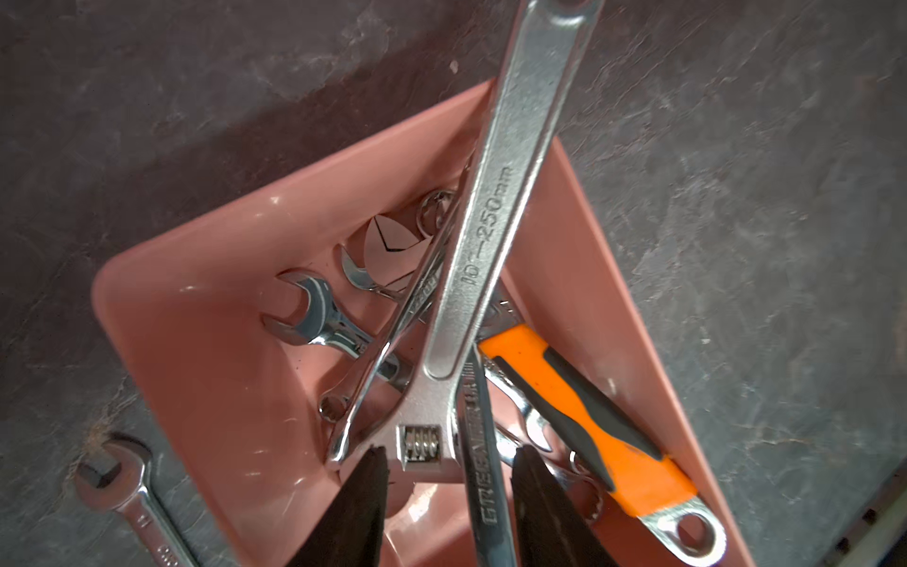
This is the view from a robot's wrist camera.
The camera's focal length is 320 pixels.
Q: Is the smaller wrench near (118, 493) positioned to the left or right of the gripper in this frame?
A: left
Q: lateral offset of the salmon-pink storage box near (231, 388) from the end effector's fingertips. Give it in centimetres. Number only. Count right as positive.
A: -8.7
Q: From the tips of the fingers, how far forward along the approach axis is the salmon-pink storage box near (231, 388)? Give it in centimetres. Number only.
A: 3.2
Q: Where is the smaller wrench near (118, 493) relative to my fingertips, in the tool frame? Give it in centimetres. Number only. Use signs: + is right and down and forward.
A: -16.6, 7.2, 3.4
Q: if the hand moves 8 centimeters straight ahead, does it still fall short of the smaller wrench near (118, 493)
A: no
